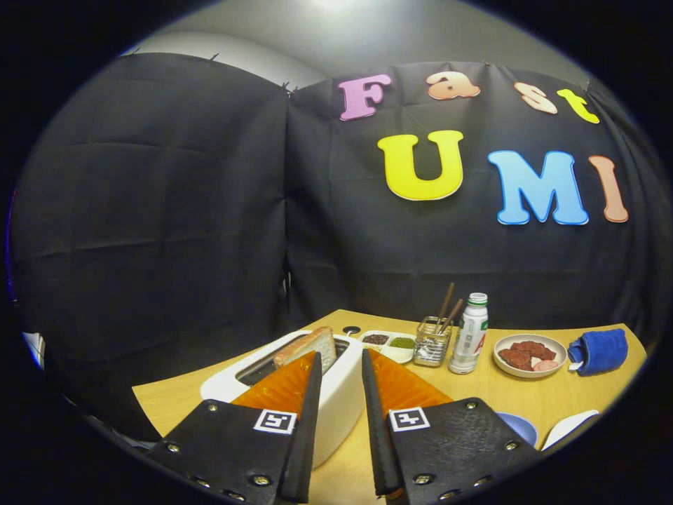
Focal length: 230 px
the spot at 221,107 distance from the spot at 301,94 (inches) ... 20.7
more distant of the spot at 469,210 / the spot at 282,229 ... spot at 282,229
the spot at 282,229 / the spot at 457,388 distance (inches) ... 38.1
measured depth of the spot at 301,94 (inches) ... 39.8
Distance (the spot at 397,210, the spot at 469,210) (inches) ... 10.2
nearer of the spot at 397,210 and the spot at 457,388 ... spot at 457,388
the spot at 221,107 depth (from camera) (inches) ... 28.0
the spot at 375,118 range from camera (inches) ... 33.0
